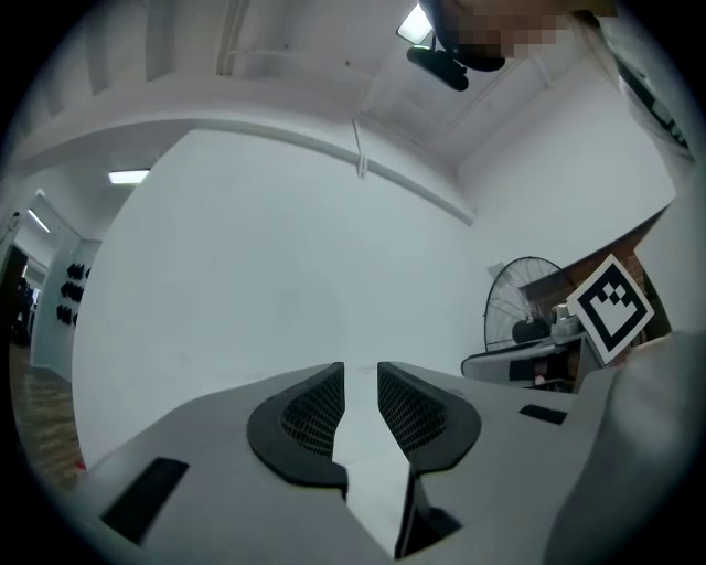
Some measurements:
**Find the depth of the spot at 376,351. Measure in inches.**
20.6 inches

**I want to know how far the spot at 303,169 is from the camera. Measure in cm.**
71.4 centimetres

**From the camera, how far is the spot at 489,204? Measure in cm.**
141.0 centimetres

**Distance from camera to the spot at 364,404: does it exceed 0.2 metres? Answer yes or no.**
Yes

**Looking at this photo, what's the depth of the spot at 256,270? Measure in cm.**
45.2 centimetres

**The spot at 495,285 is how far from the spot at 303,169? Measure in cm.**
109.0 centimetres

